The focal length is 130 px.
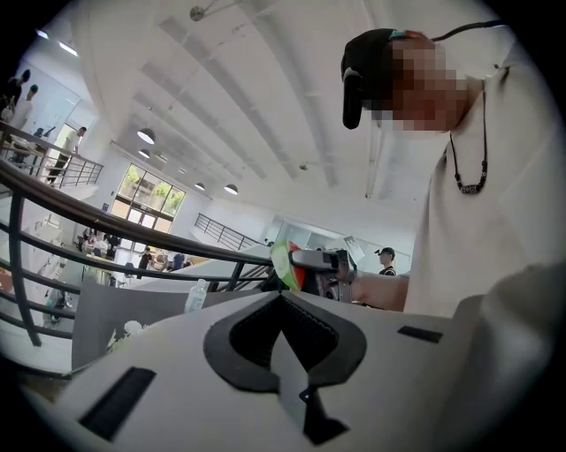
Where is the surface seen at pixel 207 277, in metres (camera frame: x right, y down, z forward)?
(-0.510, 0.367, 0.836)

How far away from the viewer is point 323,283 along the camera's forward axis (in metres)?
0.259

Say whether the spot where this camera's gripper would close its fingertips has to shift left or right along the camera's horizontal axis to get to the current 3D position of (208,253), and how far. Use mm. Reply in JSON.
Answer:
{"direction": "left", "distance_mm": 471}

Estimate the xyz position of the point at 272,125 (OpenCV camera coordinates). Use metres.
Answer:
(-0.180, -2.437, 2.812)

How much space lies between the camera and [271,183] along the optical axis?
5548mm

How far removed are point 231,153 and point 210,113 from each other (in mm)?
1564

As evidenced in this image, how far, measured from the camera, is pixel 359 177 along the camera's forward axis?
3.067 meters

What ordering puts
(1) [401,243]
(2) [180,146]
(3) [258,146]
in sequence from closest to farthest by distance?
(1) [401,243]
(3) [258,146]
(2) [180,146]

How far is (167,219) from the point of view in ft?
18.597

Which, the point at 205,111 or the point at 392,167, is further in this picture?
the point at 205,111

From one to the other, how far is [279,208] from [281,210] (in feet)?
0.366

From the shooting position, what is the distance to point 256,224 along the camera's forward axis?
5.231m

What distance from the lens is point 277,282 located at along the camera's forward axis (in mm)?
1162

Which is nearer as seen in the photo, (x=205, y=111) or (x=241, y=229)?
(x=205, y=111)

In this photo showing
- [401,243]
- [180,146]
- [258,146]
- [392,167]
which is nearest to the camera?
[392,167]

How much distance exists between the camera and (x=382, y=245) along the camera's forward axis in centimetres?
294.3

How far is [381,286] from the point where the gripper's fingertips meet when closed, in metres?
0.265

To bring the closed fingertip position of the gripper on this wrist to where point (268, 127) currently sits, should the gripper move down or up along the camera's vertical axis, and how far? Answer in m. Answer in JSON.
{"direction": "up", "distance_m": 2.512}

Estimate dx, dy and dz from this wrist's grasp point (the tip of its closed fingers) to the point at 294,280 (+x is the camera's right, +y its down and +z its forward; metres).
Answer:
(0.014, 0.033, 0.092)

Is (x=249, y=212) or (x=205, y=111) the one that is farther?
(x=249, y=212)

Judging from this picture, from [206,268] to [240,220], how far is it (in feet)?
11.746

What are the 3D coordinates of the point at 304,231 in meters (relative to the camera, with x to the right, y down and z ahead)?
(1.033, 0.265, 5.590)

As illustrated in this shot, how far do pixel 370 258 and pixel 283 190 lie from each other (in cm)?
379.5

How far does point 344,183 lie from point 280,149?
82.24 inches

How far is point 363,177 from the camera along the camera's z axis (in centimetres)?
301.0

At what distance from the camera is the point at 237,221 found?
5707mm

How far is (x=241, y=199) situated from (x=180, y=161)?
132.89 inches
